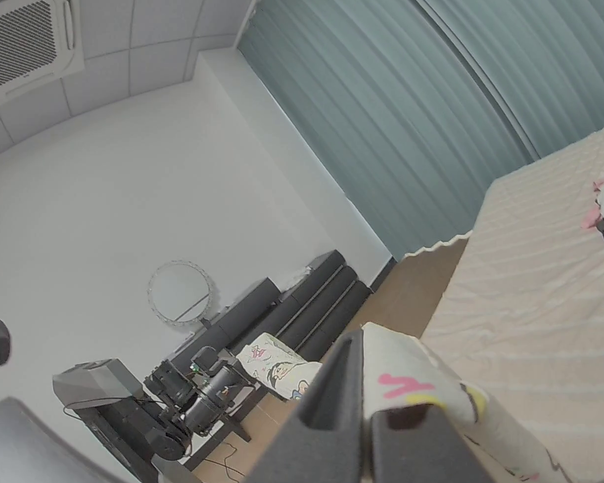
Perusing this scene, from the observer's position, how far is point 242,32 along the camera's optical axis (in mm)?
2171

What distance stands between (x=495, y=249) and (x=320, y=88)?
190.4 cm

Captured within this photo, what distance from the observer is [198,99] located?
243.9cm

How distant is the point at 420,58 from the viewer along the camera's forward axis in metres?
1.279

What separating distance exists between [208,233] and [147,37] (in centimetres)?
175.3

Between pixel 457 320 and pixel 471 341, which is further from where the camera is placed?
pixel 457 320

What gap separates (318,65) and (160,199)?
1749 mm

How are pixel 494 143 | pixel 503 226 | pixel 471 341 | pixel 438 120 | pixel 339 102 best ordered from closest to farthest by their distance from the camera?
1. pixel 471 341
2. pixel 503 226
3. pixel 494 143
4. pixel 438 120
5. pixel 339 102

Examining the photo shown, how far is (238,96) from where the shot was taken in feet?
7.305

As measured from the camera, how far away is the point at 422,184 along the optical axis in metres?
1.860

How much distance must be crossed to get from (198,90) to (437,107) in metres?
2.430

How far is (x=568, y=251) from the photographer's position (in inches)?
18.71

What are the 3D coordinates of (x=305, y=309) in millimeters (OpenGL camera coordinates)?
(19, -542, -2055)

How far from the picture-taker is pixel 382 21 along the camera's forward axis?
4.213 feet

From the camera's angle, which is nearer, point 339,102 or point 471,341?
point 471,341

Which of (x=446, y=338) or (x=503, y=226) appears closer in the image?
(x=446, y=338)

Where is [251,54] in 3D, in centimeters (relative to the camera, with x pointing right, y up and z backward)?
(-62.5, 190.8, -227.7)

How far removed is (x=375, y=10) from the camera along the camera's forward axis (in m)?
1.259

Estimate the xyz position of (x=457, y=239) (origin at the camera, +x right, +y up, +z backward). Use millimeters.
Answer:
(1311, -14, -1931)

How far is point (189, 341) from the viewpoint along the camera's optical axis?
67.70 inches

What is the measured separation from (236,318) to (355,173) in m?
1.551

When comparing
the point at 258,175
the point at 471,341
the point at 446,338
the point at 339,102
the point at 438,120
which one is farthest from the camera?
the point at 258,175

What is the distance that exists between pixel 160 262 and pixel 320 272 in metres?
1.296
